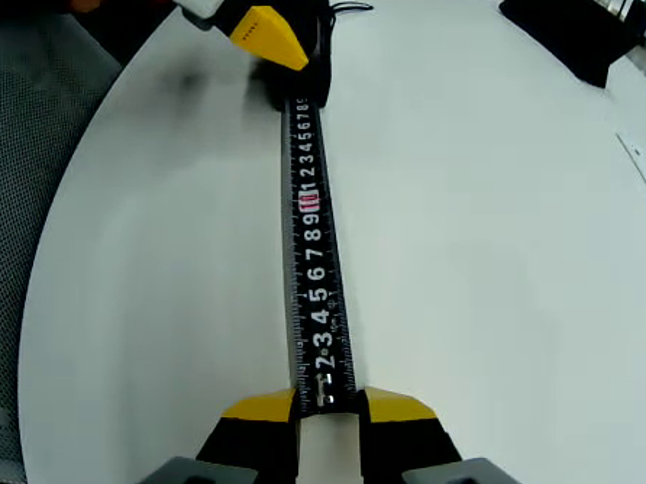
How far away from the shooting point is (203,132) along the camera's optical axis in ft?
0.66

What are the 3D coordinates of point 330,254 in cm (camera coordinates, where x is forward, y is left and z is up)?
(14.3, -0.4, -0.6)

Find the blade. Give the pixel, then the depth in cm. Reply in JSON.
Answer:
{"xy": [312, 283], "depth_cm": 13.7}

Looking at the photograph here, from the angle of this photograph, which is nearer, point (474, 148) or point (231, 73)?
point (474, 148)

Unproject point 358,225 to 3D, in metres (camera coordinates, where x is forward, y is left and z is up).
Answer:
(0.163, -0.019, 0.009)

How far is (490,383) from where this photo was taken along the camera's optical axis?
0.12 meters

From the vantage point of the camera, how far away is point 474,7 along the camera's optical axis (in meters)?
0.36

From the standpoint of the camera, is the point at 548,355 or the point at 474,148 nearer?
the point at 548,355

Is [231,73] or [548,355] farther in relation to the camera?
[231,73]

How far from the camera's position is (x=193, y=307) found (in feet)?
0.47

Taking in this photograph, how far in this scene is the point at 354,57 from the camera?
0.25m

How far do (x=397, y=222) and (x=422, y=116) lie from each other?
0.10m

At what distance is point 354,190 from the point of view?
0.17 m

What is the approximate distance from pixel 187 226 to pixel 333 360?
110 mm

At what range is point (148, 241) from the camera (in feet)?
0.53

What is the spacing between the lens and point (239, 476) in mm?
53

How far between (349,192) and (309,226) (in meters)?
0.04

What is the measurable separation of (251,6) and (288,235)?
0.14 m
